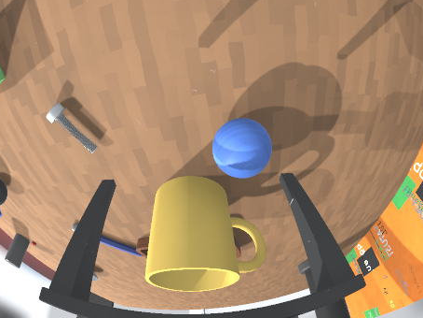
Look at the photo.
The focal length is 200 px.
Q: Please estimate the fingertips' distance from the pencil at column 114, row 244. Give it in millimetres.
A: roughly 215 mm
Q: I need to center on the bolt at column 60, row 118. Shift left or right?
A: left
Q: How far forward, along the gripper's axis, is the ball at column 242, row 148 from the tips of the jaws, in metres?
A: roughly 0.016 m
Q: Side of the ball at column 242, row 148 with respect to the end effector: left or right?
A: right
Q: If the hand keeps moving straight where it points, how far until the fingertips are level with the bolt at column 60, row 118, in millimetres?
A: roughly 41 mm
